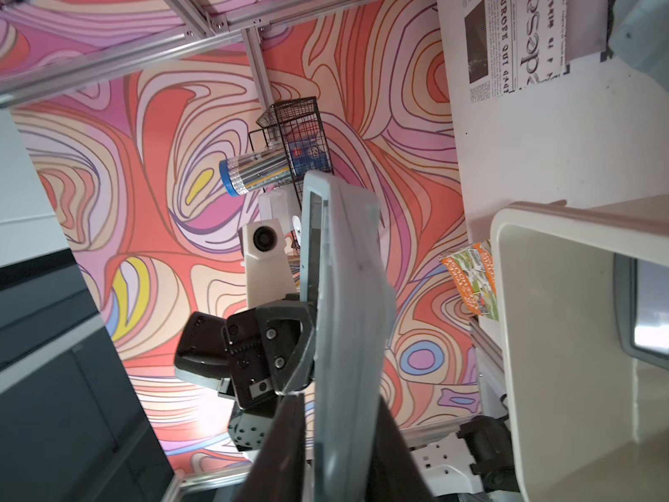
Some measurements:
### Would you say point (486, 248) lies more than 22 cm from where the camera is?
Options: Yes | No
Yes

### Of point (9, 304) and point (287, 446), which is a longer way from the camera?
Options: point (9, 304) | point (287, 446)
point (9, 304)

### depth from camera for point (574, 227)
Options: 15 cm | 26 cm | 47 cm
15 cm

